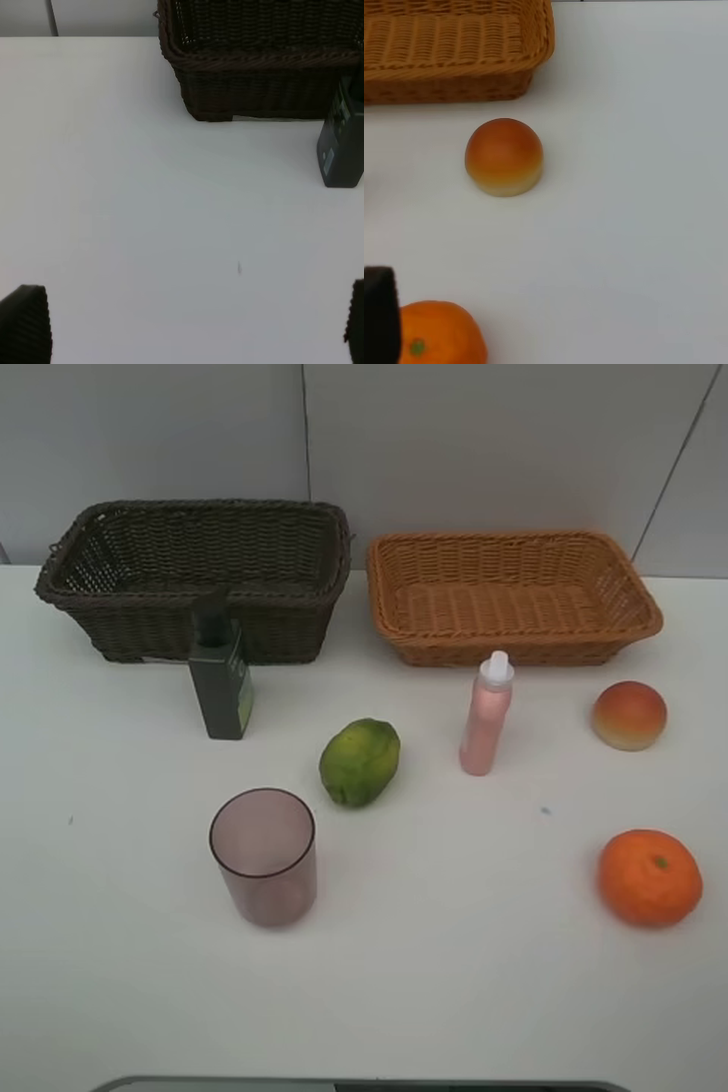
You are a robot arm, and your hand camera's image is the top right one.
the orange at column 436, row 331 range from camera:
333 millimetres
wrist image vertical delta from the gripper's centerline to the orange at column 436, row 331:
Down by 154 millimetres
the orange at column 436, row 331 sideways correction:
Left by 88 millimetres
